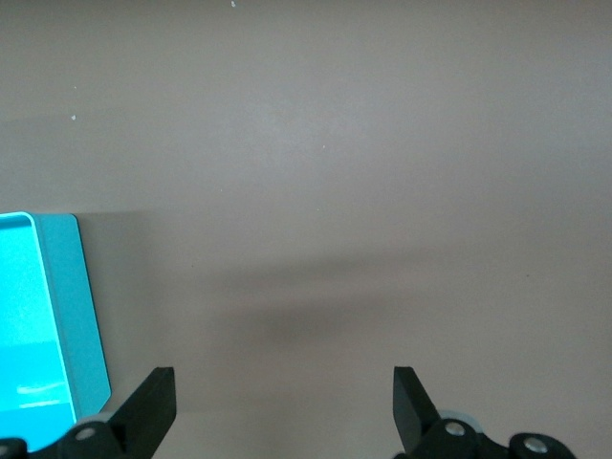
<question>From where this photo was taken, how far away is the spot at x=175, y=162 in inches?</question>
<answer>Roughly 21.6 inches.</answer>
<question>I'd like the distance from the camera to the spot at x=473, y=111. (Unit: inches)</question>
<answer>The spot at x=473, y=111 sits about 21.5 inches away.</answer>
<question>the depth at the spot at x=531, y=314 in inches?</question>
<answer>Depth: 23.3 inches.</answer>
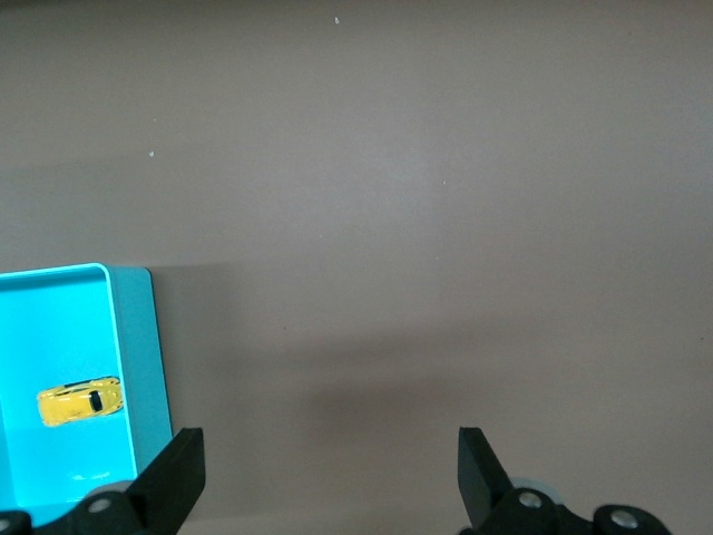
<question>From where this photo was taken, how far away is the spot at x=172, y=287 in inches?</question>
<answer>Roughly 21.7 inches.</answer>
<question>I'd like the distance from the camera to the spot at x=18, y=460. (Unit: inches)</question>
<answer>The spot at x=18, y=460 sits about 22.6 inches away.</answer>
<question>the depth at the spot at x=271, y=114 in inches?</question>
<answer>Depth: 21.0 inches.</answer>
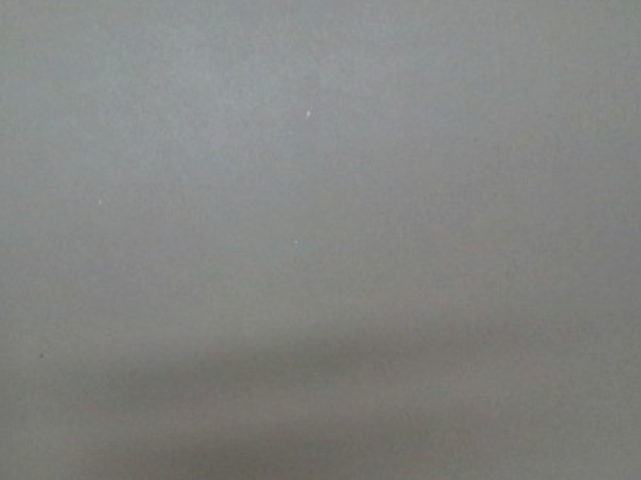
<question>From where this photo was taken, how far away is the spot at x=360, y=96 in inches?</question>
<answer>Roughly 22.0 inches.</answer>
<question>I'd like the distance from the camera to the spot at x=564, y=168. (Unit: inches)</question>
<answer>The spot at x=564, y=168 sits about 22.6 inches away.</answer>
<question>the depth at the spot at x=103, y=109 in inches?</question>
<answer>Depth: 21.5 inches.</answer>
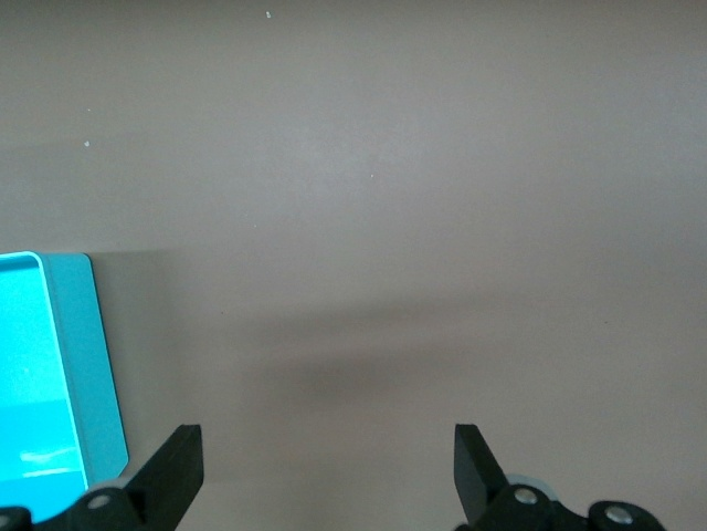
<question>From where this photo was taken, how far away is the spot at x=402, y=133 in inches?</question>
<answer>Roughly 21.7 inches.</answer>
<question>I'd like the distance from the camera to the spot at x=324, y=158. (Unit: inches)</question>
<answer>The spot at x=324, y=158 sits about 21.8 inches away.</answer>
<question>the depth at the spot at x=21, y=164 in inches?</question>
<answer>Depth: 21.6 inches.</answer>
